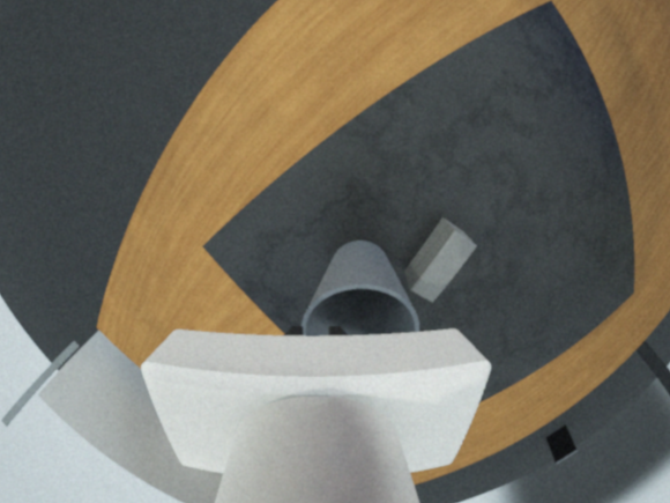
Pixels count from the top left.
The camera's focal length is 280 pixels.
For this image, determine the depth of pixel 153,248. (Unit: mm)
approx. 281 mm

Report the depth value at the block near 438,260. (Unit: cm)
approx. 22.0 cm

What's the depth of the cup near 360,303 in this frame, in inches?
approx. 10.2 in

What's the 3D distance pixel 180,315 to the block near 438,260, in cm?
approx. 31.6 cm

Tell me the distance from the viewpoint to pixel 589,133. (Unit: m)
approx. 0.188 m

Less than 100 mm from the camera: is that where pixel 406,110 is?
nope

